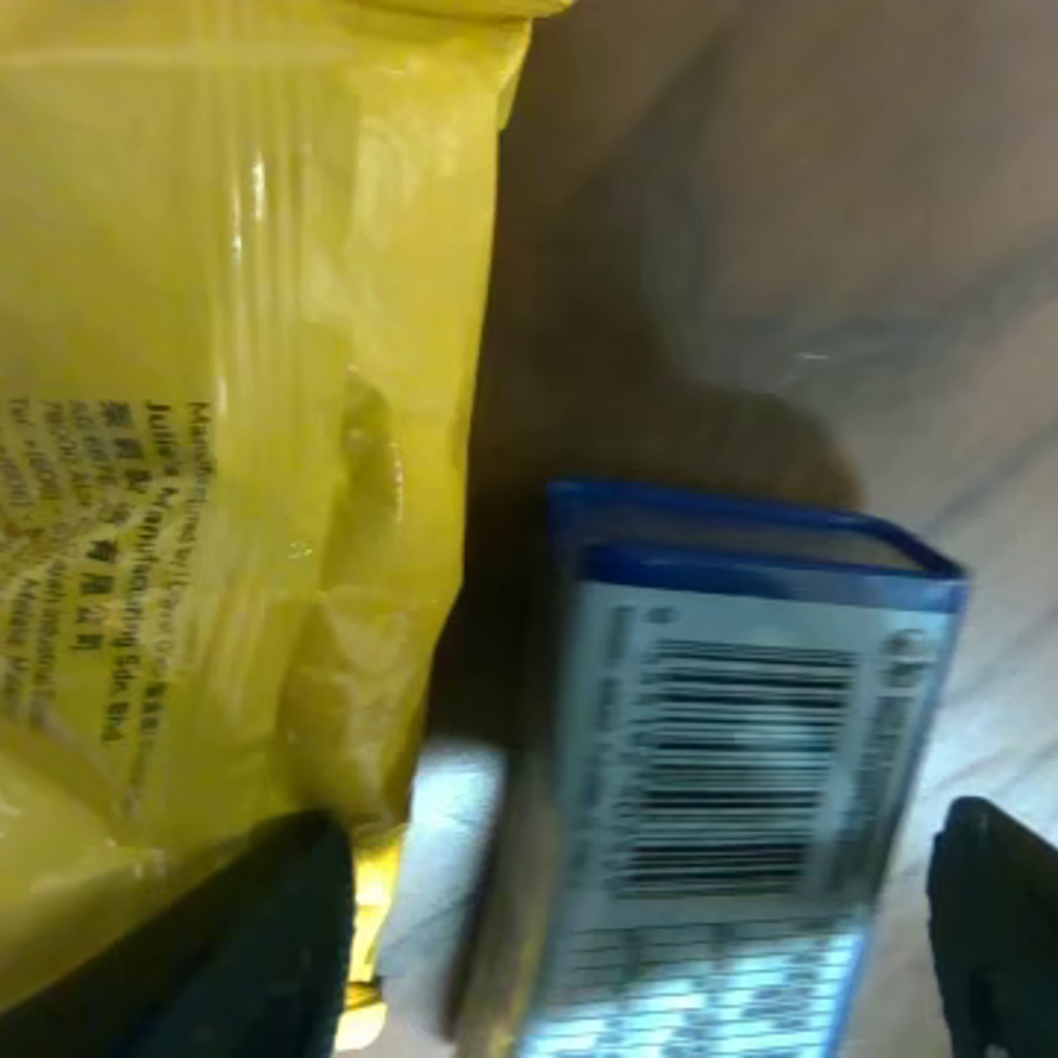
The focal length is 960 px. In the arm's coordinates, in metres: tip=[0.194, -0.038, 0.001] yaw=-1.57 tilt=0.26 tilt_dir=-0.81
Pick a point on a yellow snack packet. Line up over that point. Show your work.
Yellow snack packet: pixel (83, 553)
Where the gripper would land: (630, 875)
Gap right in the picture ≈ -0.043 m
Gap up in the picture ≈ 0.038 m
Picture right, in the arm's axes = (cos(yaw), sin(yaw)) = (cos(-1.57), sin(-1.57)) = (0.001, -1.000)
Picture up, in the arm's axes = (-sin(yaw), cos(yaw)) = (1.000, 0.001)
Move = gap right × picture right + gap up × picture up = -0.043 × (0.001, -1.000) + 0.038 × (1.000, 0.001) = (0.038, 0.043) m
Target = tip + move = (0.194, -0.038) + (0.038, 0.043) = (0.232, 0.005) m
Distance to move = √(0.038² + 0.043²) = 0.057 m
Already lined up (within 0.02 m)? 0.057 ≥ 0.02, so no
